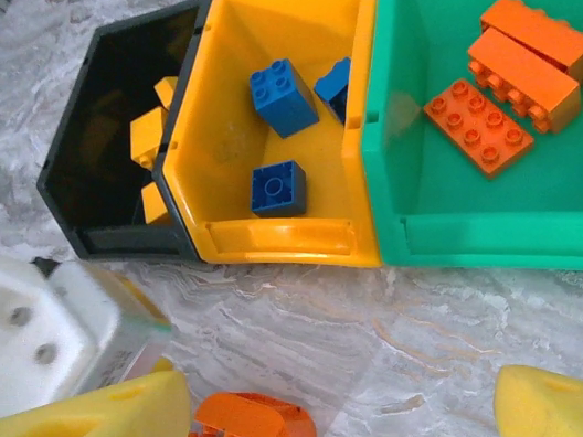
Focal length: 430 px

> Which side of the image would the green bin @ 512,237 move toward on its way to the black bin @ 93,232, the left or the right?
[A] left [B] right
[A]
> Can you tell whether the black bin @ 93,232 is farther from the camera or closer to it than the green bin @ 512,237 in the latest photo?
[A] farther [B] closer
[A]
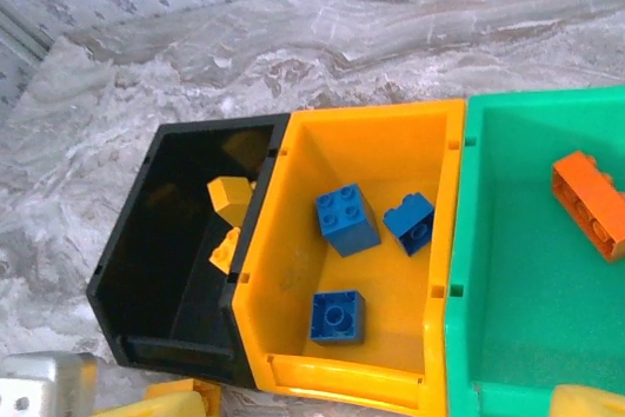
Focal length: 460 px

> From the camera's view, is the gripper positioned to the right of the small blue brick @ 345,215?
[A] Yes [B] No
[A]
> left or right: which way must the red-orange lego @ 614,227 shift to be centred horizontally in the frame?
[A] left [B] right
[A]
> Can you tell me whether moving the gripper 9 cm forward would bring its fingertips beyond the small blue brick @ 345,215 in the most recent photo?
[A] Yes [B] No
[B]
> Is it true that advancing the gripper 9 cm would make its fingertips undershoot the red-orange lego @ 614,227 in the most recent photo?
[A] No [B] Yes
[B]
